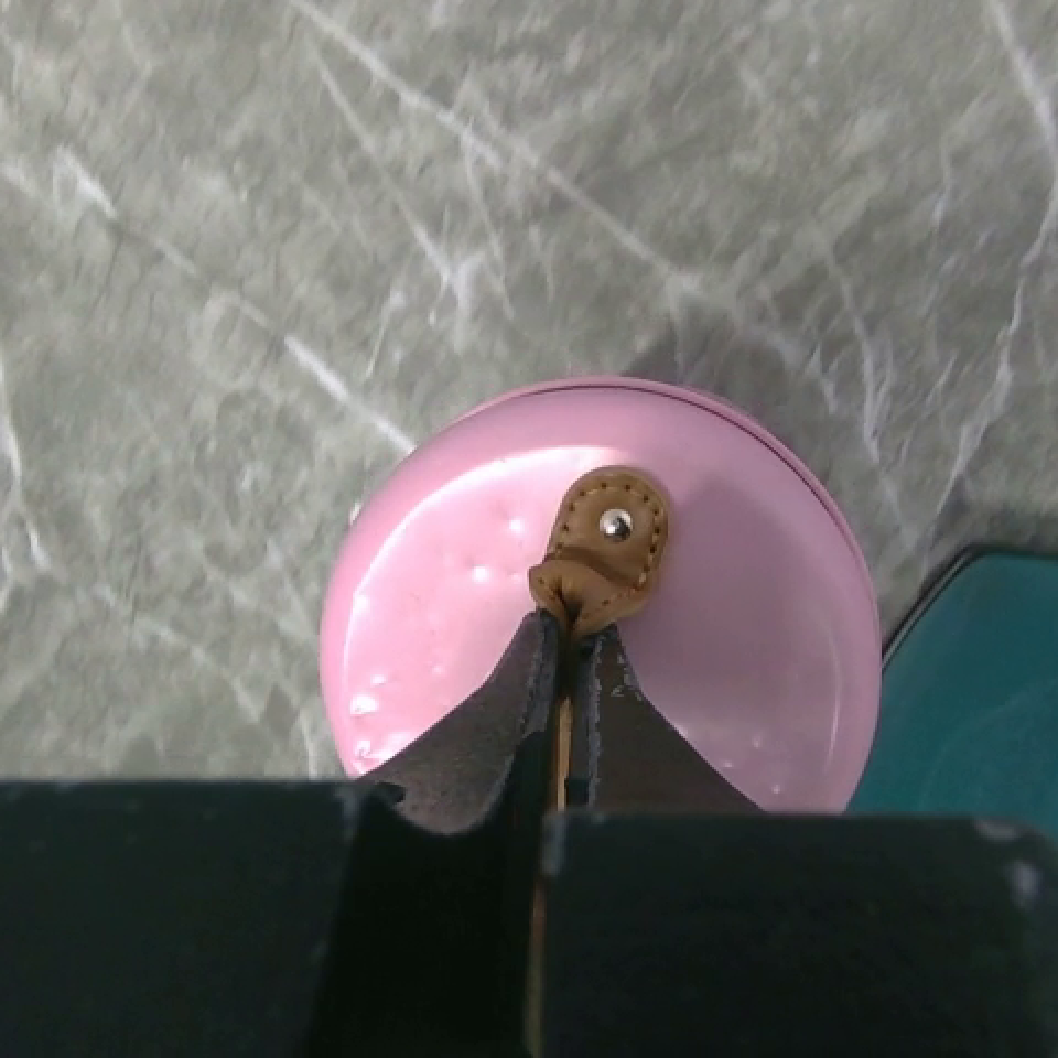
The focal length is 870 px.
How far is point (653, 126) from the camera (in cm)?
28.8
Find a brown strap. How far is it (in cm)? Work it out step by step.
Pixel: (596, 578)
Edge pixels: (551, 531), (655, 579)
Size in the image = √((655 − 551)² + (579 − 531)²) = 115 px
Physical size ≈ 1.9 cm
Depth = focal length × physical size ÷ size in the image = 870 × 1.9 ÷ 115 = 14.4 cm
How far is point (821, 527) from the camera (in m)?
0.15
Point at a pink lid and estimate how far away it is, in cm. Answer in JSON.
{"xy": [757, 640], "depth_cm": 15.1}
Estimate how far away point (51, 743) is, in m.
0.36
